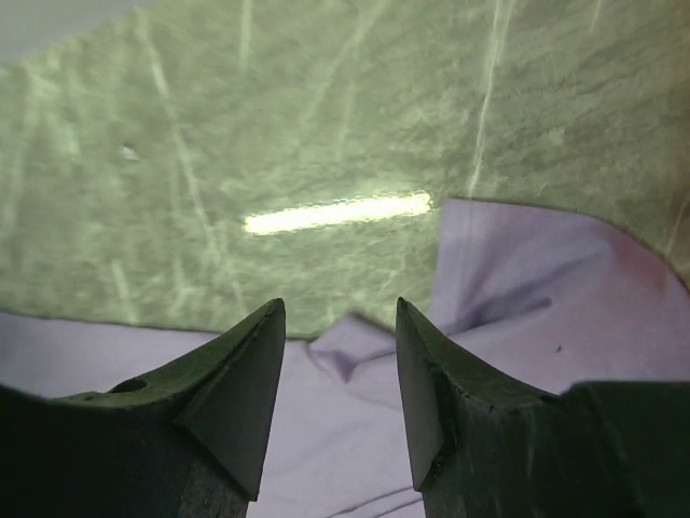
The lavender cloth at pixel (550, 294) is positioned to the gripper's right.
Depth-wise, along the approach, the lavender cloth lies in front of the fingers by four centimetres.
